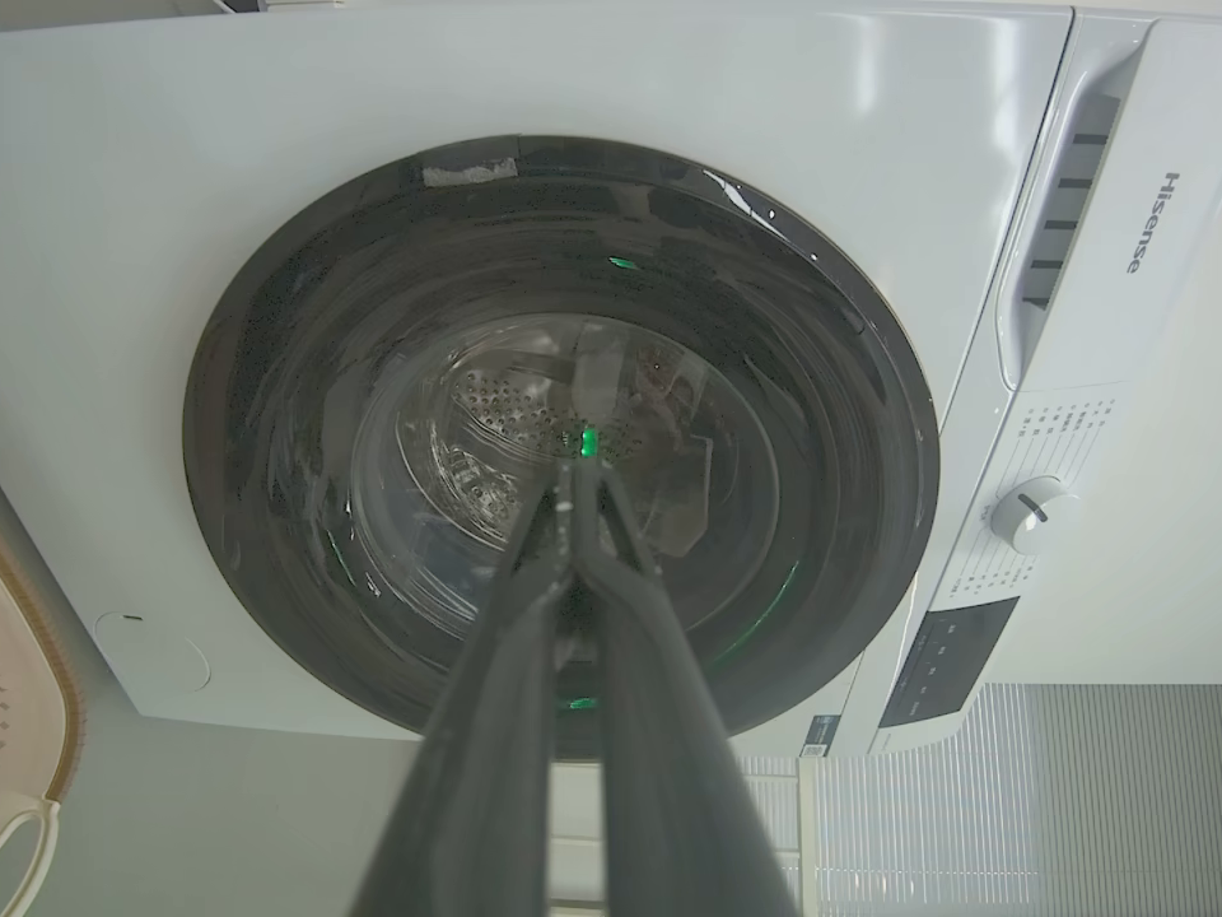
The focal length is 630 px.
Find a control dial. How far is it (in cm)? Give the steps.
Pixel: (1035, 513)
Edges: (1008, 541), (1063, 486)
Size in the image = sqrt((1063 - 1008)^2 + (541 - 486)^2) = 78 px
Physical size ≈ 5.6 cm
Depth = focal length * physical size / size in the image = 630 * 5.6 / 78 = 45.2 cm
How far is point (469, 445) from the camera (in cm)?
50.2
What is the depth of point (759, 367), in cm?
38.4
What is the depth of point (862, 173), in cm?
34.4
